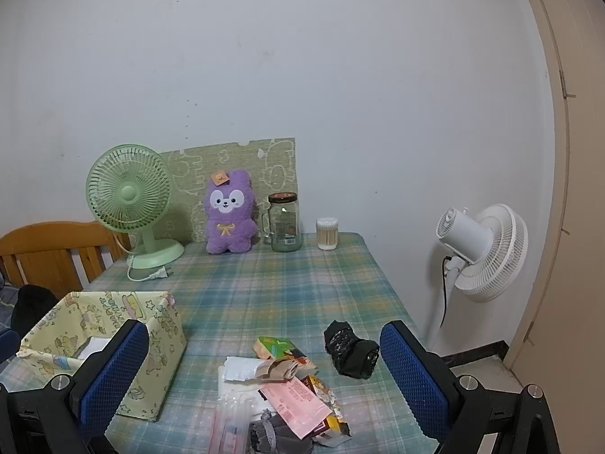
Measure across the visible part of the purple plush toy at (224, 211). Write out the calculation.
Real span: about 12.3 cm
Opposite edges: (206, 213), (252, 210)
Span in pixels = sqrt((252 - 206)^2 + (213 - 210)^2) = 46 px
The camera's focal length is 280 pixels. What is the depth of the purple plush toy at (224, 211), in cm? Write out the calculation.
Depth = focal length * real span / span in pixels = 280 * 12.3 / 46 = 74.9 cm
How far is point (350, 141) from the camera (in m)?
0.714
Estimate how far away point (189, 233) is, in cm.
84.3
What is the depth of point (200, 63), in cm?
65.4
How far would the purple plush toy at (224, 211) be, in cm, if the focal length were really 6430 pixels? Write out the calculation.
Depth = focal length * real span / span in pixels = 6430 * 12.3 / 46 = 1719.3 cm
